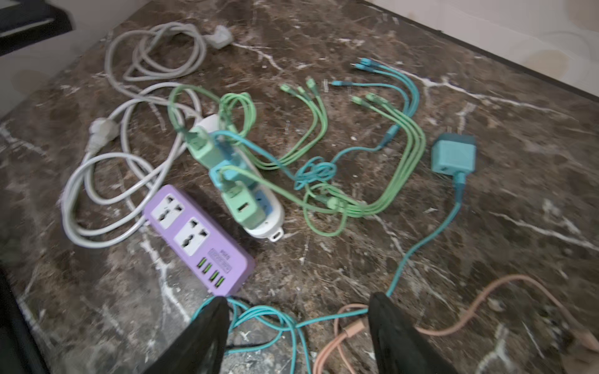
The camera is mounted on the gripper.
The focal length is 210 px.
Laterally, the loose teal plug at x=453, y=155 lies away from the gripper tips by 19.5 centimetres right.
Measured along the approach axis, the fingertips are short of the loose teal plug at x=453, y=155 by 18.5 centimetres.
